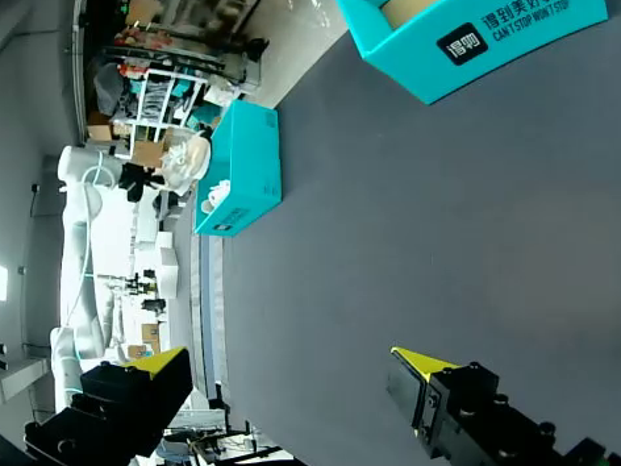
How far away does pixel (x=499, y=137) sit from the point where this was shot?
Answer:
approximately 27.1 centimeters
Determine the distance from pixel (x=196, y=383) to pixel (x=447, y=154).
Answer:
approximately 172.3 centimeters
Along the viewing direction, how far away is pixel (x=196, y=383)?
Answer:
approximately 140.5 centimeters
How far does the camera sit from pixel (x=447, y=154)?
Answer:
approximately 33.6 centimeters
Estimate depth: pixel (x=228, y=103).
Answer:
approximately 330.9 centimeters
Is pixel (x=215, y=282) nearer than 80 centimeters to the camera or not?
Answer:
no
